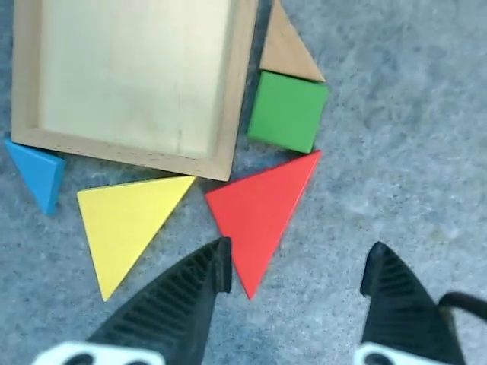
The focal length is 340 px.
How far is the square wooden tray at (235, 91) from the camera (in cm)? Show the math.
Real size: about 12.2 cm
Edges: (12, 84), (243, 90)
Apparent size = sqrt((243 - 12)^2 + (90 - 84)^2) = 231 px
Distance = focal length * real size / apparent size = 340 * 12.2 / 231 = 18.0 cm
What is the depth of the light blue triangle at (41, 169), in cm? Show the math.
Real size: about 2.4 cm
Edges: (23, 179), (61, 158)
Apparent size = sqrt((61 - 23)^2 + (179 - 158)^2) = 43 px
Distance = focal length * real size / apparent size = 340 * 2.4 / 43 = 19.0 cm
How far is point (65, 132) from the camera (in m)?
0.192
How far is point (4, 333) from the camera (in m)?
0.221
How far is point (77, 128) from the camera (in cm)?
19.2
